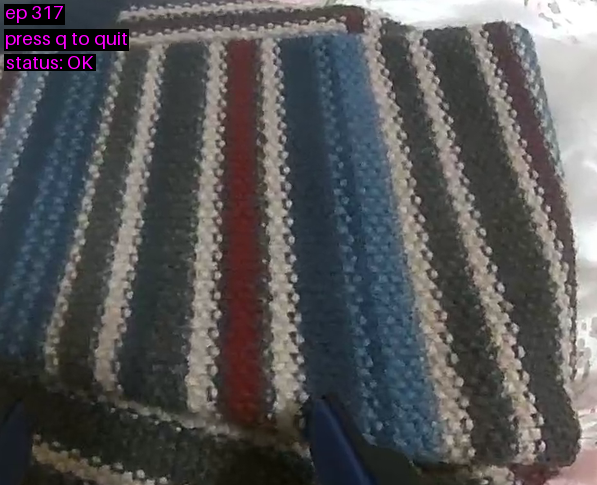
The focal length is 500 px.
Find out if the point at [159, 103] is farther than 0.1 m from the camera Yes.
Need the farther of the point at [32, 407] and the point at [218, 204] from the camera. The point at [218, 204], it's more distant.
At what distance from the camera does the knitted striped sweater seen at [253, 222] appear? That's 0.162 m.
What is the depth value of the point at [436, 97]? It's about 0.188 m away.
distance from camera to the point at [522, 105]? The depth is 0.180 m.
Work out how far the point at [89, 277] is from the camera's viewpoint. 0.152 m, roughly.
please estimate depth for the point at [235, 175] 0.171 m from the camera.
